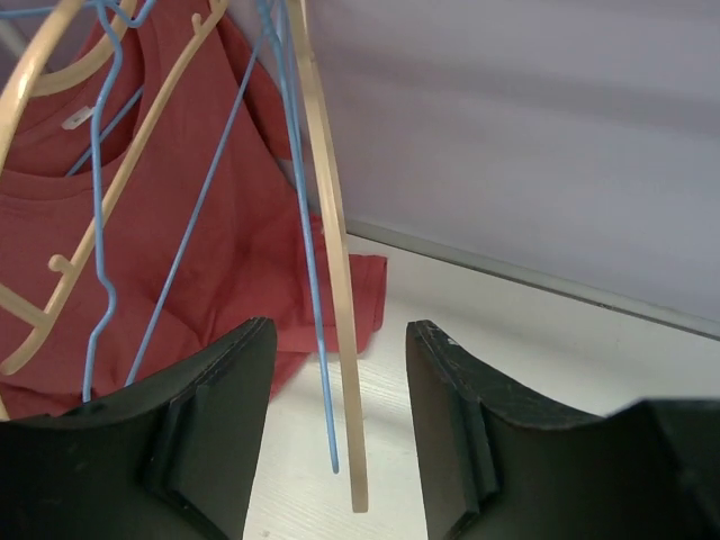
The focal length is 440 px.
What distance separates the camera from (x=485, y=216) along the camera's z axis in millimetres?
583

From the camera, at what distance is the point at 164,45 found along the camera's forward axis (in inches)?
14.93

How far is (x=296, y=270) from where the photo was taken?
63.4 cm

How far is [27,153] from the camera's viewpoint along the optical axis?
1.061ft

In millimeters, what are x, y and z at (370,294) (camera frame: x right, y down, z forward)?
(21, 25, 624)

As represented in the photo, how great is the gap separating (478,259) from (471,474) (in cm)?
60.9

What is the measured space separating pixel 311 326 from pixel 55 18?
0.415m

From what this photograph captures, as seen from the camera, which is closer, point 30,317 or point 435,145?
point 30,317

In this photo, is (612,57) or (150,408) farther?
(612,57)

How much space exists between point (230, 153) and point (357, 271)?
23.6 centimetres

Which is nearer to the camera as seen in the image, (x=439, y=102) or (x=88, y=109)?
(x=88, y=109)

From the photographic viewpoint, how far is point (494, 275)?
0.642 m

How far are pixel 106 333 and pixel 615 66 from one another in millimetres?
523

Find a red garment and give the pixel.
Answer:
(225,258)

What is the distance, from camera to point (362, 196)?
647 mm

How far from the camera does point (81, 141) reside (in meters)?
0.350

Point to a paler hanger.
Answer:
[137,144]

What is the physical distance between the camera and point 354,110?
1.667ft

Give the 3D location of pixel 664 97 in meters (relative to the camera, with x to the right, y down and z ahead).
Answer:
(0.261, -0.151, 0.366)
